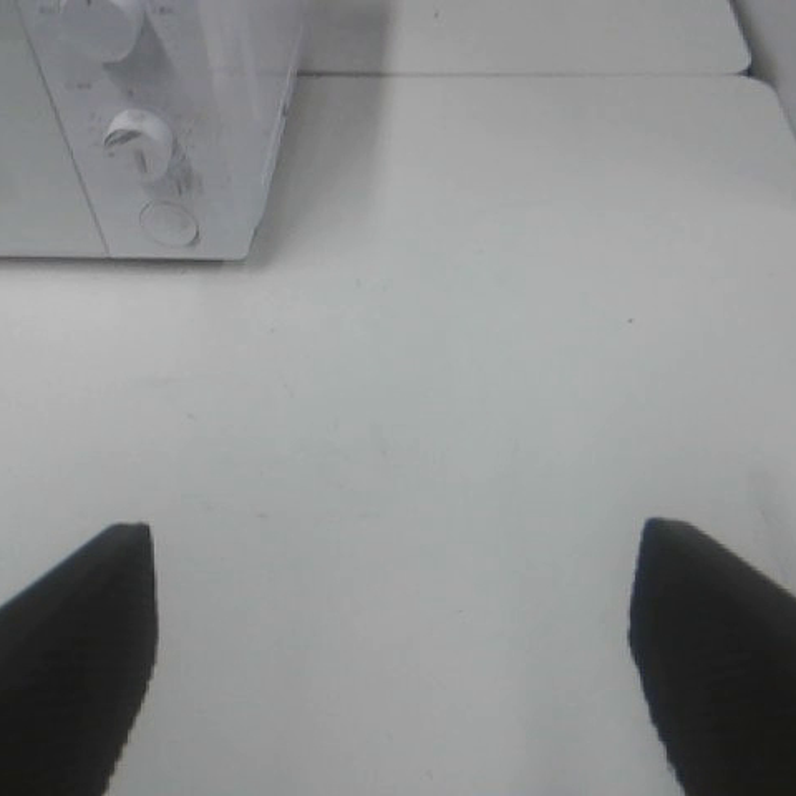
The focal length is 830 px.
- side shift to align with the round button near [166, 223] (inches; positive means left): +5.3
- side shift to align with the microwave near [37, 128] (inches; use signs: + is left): +7.6
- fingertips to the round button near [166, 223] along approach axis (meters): 0.422
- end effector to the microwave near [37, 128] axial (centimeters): 39.4
